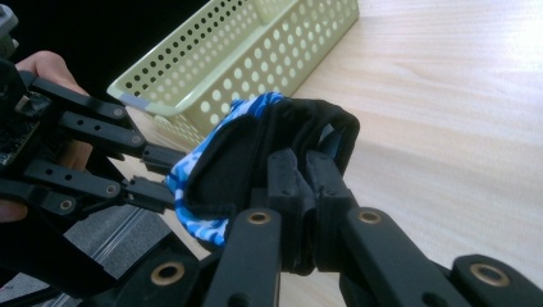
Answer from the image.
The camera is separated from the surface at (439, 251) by sixteen centimetres.
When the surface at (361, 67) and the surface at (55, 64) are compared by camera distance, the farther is the surface at (361, 67).
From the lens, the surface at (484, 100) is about twenty-one centimetres away.
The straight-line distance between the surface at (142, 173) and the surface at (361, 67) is twenty-nine centimetres.
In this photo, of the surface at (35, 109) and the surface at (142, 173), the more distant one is the surface at (142, 173).
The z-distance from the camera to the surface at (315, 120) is ten centimetres.
